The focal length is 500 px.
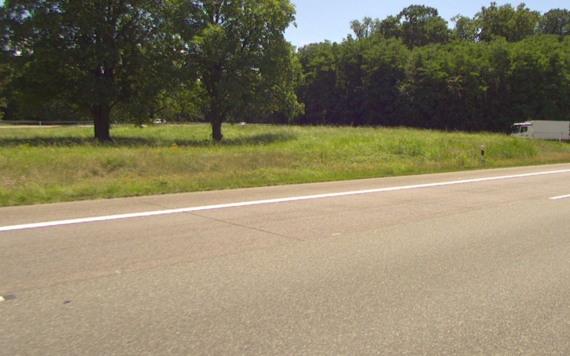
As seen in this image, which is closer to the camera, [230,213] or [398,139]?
[230,213]

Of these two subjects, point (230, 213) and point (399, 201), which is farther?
point (399, 201)

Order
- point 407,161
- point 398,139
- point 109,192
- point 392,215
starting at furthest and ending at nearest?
point 398,139 → point 407,161 → point 109,192 → point 392,215

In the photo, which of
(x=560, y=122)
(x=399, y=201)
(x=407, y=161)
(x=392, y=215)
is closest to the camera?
(x=392, y=215)

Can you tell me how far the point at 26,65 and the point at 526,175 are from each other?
28283mm

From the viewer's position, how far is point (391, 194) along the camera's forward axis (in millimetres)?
12519

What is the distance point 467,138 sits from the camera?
1390 inches

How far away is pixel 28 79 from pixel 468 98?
6171cm

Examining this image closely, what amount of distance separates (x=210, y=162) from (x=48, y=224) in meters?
10.8

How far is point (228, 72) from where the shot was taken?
3039 centimetres

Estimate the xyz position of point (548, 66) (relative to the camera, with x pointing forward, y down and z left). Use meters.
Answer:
(73.76, -16.04, -39.34)

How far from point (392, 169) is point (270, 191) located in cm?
773

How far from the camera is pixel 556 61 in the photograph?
251ft

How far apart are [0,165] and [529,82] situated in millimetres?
76561

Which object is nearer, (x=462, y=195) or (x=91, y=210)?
(x=91, y=210)

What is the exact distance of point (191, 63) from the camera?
2900 cm

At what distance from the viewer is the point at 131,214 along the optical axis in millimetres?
9436

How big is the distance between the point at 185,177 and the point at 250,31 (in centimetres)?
2009

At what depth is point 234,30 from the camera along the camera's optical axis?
30463 millimetres

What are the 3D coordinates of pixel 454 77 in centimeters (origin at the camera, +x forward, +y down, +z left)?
(7555, -1473, -2587)

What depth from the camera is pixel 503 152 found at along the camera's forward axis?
97.9 feet

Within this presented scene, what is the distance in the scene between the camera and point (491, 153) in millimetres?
24490

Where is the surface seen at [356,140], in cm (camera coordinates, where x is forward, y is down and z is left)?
(2960, -212, -422)
